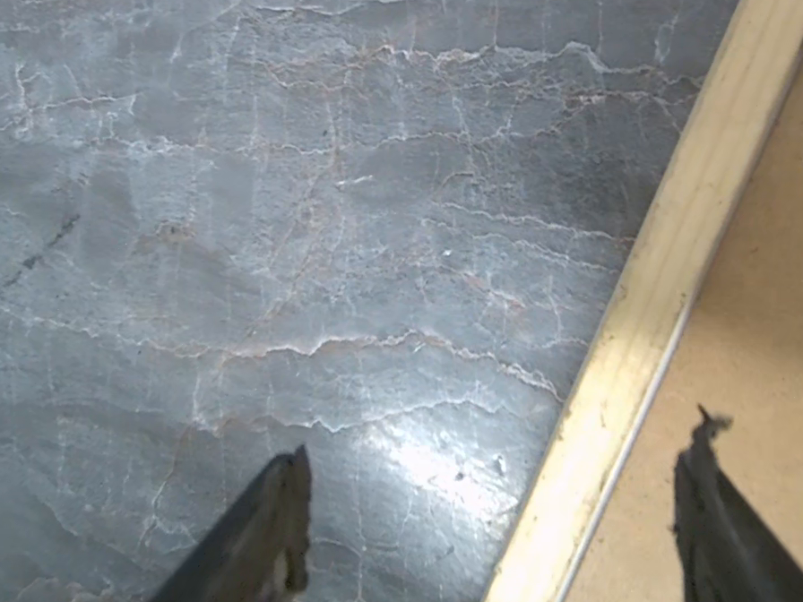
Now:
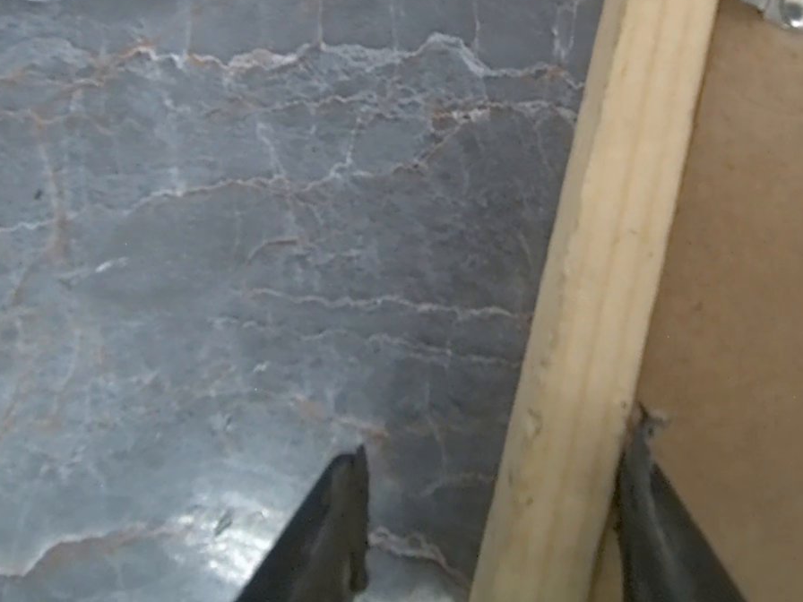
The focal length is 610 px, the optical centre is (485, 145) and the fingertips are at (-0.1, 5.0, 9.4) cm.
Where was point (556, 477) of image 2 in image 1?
[631, 324]
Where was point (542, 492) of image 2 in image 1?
[621, 332]
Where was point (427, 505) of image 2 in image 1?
[547, 354]
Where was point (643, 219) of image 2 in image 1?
[719, 178]
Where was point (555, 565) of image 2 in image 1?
[621, 377]
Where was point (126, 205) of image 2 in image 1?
[373, 143]
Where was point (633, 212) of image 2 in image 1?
[712, 172]
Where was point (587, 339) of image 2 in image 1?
[666, 247]
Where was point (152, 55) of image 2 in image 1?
[392, 51]
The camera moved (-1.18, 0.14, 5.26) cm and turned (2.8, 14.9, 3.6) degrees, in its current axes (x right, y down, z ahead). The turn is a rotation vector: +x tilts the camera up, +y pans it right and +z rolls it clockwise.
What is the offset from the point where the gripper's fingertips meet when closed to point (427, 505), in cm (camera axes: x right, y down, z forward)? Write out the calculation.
Match in image 1: (547, 354)
Lens distortion: small
Corrected for the turn = (547, 354) rotated by (-2.8, -14.9, -3.6) degrees = (401, 390)
Disparity in y = 390 - 505 = -115 px
Pixels from centre = 390 - 145 = 245 px
Depth = (focal length × move down - pixels from centre × move ahead) / disparity = (610 × 0.14 - 245 × 5.26) / (-115) = (85.4 - 1288.7) / (-115) = -1203.3 / (-115) = 10.5 cm
Right of the camera ≈ -1.0 cm
Down from the camera ≈ 5.9 cm
Offset = (right, down, depth) - fingertips = (-1.0, 5.9, 10.5) - (-0.1, 5.0, 9.4) = (-0.9, 0.9, 1.1) cm
Between the fingers? maybe
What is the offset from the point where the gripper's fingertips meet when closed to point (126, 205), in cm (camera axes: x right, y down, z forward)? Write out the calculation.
Match in image 1: (373, 143)
Lens distortion: small
Corrected for the turn = (373, 143) rotated by (-2.8, -14.9, -3.6) degrees = (197, 187)
Disparity in x = 197 - 126 = 71 px
Pixels from centre = 197 - 485 = -288 px
Depth = (focal length × move right - pixels from centre × move ahead) / disparity = (610 × (-1.18) - (-288) × 5.26) / 71 = (-719.8 - (-1514.88)) / 71 = 795.08 / 71 = 11.2 cm
Right of the camera = (x - centre x) × depth / focal length = (126 - 485) × 11.2 / 610 = -6.6 cm
Down from the camera = (y - centre y) × depth / focal length = (205 - 145) × 11.2 / 610 = 1.1 cm
Offset = (right, down, depth) - fingertips = (-6.6, 1.1, 11.2) - (-0.1, 5.0, 9.4) = (-6.5, -3.9, 1.8) cm
Between the fingers? no
